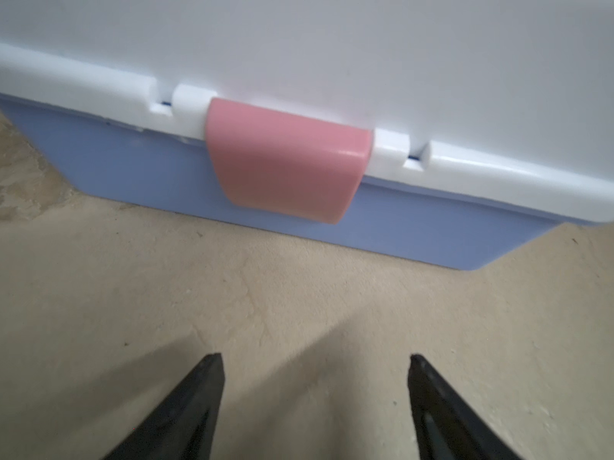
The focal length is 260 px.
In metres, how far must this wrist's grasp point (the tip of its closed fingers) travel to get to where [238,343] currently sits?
0.04

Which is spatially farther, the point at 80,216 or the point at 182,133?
the point at 80,216

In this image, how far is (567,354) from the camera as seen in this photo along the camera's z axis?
13.7 cm

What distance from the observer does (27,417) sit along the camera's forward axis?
10.1 centimetres

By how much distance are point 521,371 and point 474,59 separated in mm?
144

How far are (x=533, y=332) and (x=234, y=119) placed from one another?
181mm

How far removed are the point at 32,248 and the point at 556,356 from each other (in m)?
0.28

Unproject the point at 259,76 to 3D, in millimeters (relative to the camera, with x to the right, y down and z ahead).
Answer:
(-13, -41, 72)

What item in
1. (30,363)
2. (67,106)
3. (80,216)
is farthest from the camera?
(80,216)

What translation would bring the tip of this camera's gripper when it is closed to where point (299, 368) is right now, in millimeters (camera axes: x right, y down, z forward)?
(-6, 10, 24)

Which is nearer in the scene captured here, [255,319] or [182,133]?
[182,133]

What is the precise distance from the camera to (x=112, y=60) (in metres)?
0.08

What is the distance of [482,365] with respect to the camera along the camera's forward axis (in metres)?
0.13

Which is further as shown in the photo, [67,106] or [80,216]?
[80,216]

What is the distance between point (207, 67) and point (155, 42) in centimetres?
1.4

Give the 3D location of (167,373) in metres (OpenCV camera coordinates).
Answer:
(-0.059, 0.057, 0.113)

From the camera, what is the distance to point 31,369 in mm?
108

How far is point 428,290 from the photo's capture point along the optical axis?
5.69 inches

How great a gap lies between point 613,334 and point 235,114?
0.753 ft

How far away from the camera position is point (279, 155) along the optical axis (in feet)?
0.25

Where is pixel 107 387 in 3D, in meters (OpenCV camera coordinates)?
(-0.080, 0.060, 0.108)

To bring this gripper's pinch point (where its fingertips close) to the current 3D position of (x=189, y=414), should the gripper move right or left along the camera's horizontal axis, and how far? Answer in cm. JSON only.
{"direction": "left", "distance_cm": 3.5}

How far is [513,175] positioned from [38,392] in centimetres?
18.9

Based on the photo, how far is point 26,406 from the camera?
0.10 m

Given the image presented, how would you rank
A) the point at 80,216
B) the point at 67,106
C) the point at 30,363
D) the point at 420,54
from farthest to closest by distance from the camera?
the point at 80,216 → the point at 30,363 → the point at 67,106 → the point at 420,54

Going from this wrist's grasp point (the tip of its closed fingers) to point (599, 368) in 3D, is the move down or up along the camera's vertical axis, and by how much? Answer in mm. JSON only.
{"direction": "down", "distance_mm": 21}

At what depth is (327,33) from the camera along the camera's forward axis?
61mm
